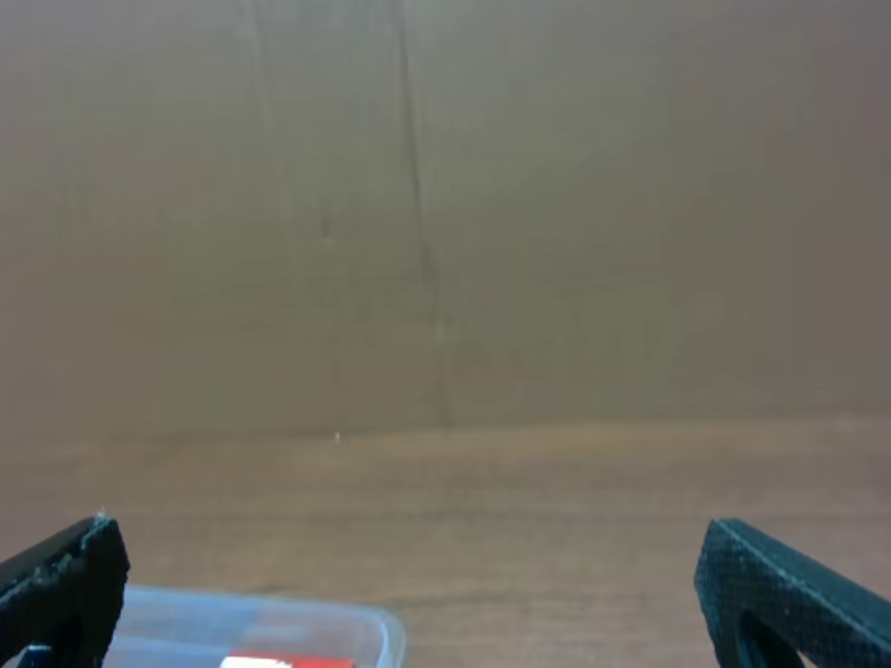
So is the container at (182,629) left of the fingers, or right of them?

Left

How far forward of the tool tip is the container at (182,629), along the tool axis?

~6.0 in

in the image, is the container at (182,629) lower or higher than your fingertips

Lower

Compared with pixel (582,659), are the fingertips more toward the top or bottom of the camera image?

Top

